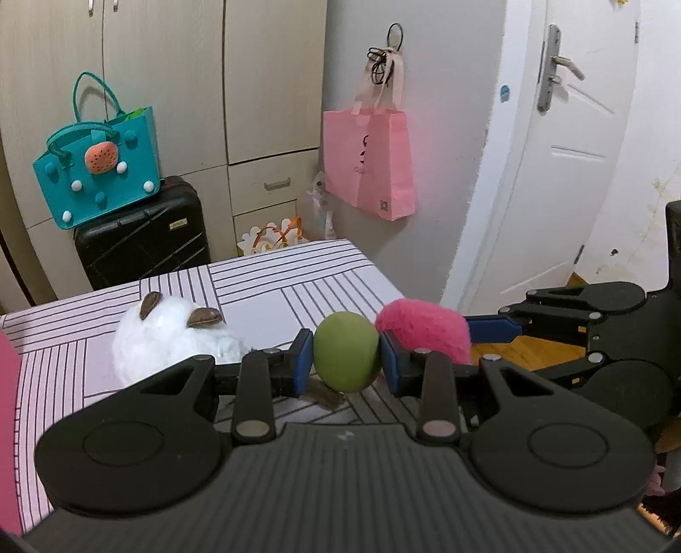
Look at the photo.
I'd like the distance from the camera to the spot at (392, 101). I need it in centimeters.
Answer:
68.6
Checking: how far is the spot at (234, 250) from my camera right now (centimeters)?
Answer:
108.0
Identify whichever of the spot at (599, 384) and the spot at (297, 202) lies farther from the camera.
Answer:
spot at (297, 202)
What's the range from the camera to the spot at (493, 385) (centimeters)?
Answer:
7.6
